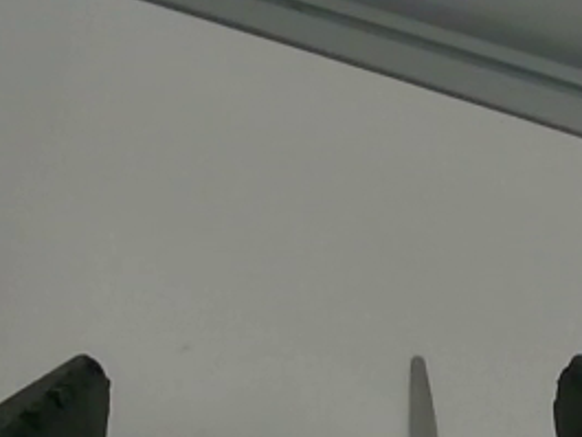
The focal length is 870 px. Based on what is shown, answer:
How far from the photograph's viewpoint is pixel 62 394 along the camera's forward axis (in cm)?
12.6

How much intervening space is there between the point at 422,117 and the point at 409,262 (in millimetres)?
86

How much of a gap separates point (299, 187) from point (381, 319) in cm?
8.7

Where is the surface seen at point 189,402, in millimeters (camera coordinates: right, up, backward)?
(-47, -86, -404)

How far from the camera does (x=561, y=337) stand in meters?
0.387

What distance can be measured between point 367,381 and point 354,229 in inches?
3.15

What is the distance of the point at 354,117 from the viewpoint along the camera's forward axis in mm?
468

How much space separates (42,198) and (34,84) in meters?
0.082

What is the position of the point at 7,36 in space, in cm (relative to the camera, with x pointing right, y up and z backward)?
(-17.3, 11.2, -54.4)

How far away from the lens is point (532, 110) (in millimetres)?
461

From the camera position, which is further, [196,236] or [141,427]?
[196,236]

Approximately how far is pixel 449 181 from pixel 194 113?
0.149 metres

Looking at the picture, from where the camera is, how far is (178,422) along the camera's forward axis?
1.314ft

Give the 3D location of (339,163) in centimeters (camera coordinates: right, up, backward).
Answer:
(2.6, 2.9, -45.5)

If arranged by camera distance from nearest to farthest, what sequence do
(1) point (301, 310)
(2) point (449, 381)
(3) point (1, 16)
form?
(2) point (449, 381), (1) point (301, 310), (3) point (1, 16)

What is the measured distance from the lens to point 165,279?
439mm

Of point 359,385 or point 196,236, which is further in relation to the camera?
point 196,236

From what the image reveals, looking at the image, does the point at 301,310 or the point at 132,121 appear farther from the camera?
the point at 132,121

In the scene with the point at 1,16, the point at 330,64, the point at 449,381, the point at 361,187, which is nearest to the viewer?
the point at 449,381

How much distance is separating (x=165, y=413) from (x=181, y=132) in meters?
0.159

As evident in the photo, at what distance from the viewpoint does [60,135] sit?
49.8cm

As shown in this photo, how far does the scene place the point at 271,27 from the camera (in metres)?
0.525

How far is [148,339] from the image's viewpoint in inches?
16.70
